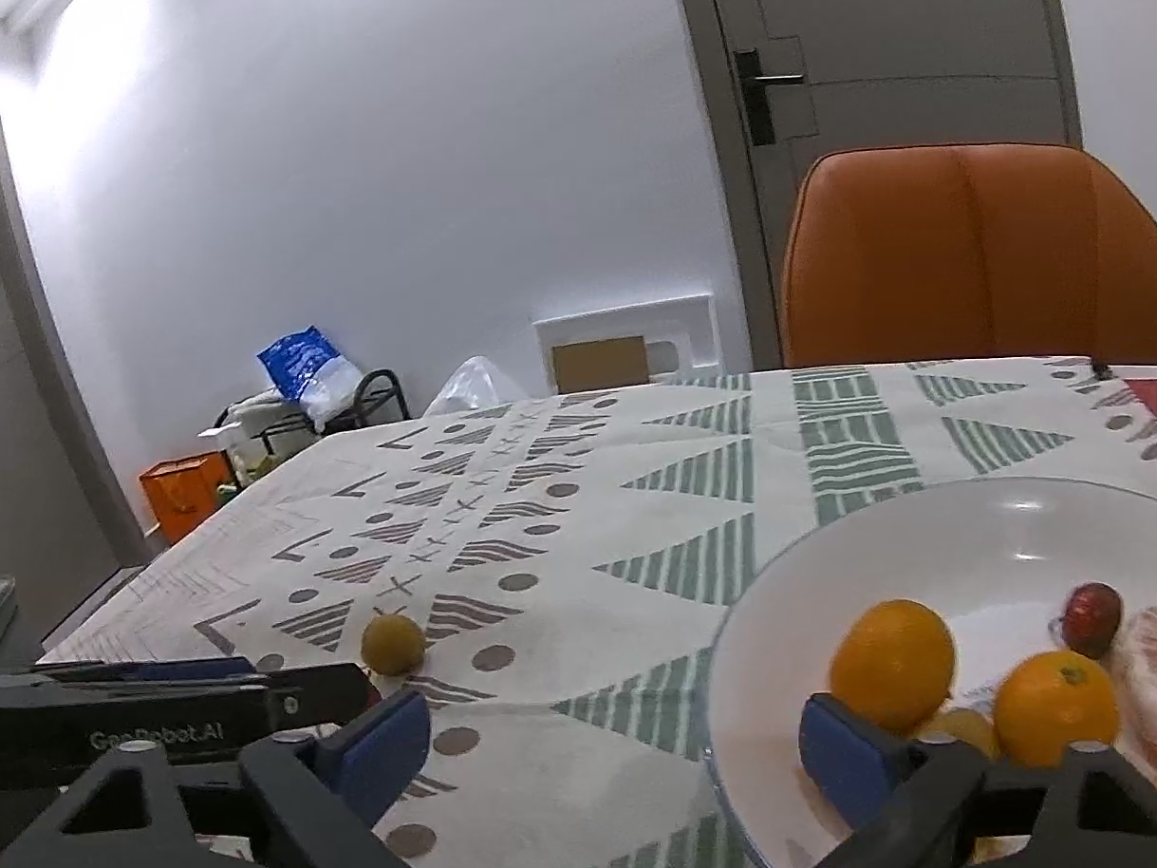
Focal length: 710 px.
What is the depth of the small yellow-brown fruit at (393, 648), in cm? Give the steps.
Actual span ≈ 2.6 cm
Edge pixels: (393, 614), (393, 675)
Span in pixels = 675 - 614 = 61 px
Depth = focal length * actual span / span in pixels = 710 * 2.6 / 61 = 30.3 cm
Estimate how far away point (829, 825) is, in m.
0.165
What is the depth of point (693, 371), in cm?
172.9
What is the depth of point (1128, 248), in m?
0.562
